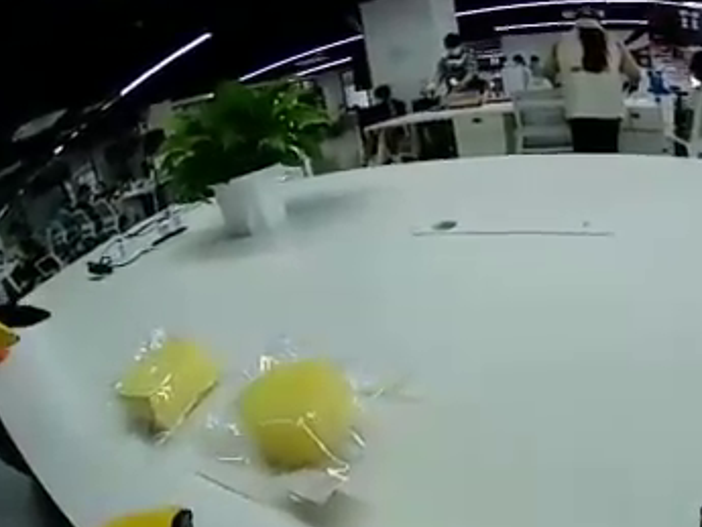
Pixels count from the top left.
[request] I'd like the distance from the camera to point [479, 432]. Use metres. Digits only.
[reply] 0.256
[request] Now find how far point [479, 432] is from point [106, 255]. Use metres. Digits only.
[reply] 1.417
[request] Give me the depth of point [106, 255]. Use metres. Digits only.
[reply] 1.310
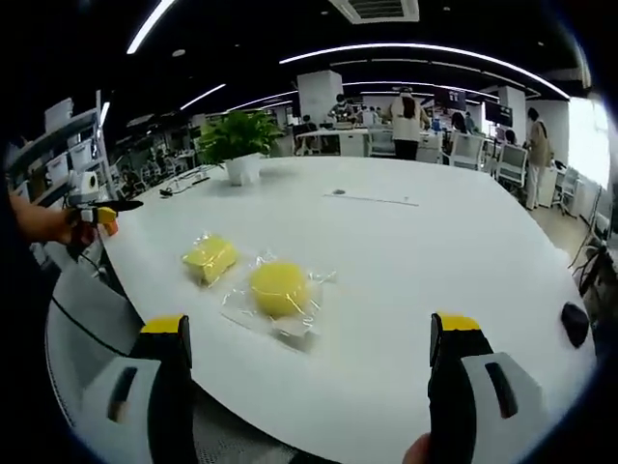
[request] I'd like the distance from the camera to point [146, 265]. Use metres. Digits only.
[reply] 0.388
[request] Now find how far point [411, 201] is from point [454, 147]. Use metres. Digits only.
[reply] 2.126
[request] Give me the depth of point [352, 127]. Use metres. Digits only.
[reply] 3.750
